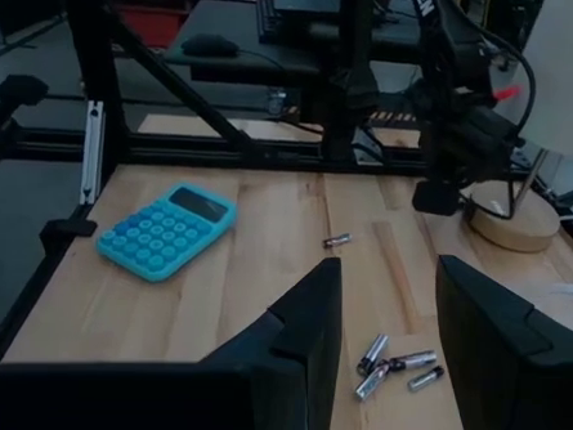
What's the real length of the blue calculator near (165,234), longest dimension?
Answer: 157 millimeters
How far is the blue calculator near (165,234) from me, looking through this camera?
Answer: 521 millimeters
